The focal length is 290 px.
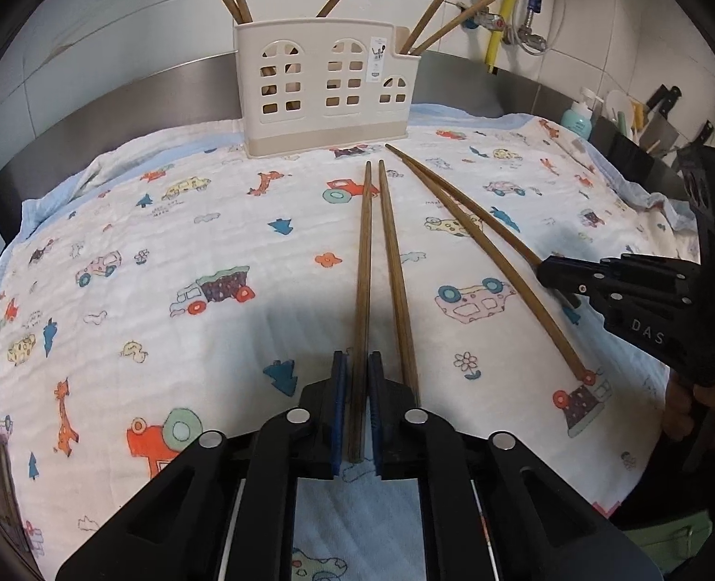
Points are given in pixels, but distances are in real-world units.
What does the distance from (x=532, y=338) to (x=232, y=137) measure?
364mm

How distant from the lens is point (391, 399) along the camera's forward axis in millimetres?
90

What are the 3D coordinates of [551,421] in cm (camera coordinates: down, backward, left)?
(6.8, -11.1, -10.0)

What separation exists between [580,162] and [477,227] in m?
0.428

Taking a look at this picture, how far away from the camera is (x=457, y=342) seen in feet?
0.462

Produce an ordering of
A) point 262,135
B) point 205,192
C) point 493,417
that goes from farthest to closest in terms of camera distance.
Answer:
point 262,135
point 205,192
point 493,417

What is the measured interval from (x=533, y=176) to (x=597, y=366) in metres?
0.255

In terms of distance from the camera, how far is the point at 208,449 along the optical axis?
0.200 ft

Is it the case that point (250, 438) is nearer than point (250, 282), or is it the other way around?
point (250, 438)

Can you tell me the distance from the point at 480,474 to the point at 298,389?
0.276ft

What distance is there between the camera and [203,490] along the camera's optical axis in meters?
0.047

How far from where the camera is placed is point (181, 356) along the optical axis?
0.402 ft

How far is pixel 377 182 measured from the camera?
233 mm

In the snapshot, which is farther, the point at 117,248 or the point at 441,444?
the point at 117,248

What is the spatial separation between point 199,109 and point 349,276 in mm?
315

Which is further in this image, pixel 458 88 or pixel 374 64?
pixel 458 88

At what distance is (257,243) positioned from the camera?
176mm

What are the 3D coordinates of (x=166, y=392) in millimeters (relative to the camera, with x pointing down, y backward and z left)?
(50, -110, 93)

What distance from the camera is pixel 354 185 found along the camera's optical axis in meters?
0.227

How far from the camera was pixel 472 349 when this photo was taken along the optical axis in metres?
0.139

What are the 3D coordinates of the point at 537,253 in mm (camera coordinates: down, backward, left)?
(-29, -191, -142)

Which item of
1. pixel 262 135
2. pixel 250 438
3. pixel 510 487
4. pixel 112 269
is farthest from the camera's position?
pixel 262 135

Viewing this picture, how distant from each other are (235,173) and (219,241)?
0.322 ft
